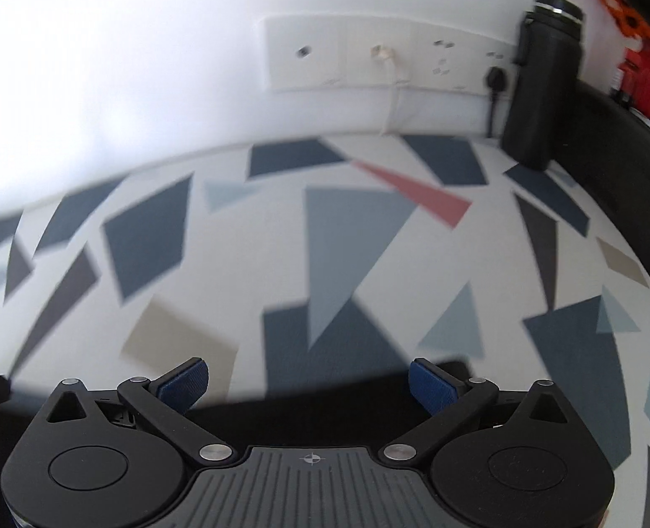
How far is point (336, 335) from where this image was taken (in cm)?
18.9

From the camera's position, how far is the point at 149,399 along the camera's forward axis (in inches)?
2.85

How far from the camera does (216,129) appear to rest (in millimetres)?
331

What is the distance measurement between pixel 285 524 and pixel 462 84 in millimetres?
453

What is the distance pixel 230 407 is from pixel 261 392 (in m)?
0.02

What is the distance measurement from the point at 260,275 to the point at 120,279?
11.9cm

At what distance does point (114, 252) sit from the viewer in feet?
0.78

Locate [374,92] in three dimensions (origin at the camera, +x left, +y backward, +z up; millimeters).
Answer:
(-61, -336, 209)

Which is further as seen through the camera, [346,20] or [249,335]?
[346,20]

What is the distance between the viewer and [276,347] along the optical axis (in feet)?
0.60

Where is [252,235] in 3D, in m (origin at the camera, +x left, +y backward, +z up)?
(0.058, -0.246, 0.023)

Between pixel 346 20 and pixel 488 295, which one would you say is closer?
pixel 488 295

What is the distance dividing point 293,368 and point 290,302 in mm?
47

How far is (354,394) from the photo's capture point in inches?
6.35

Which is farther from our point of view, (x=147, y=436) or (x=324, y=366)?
(x=324, y=366)

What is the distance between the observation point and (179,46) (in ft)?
0.81

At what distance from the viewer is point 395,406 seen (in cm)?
15.6
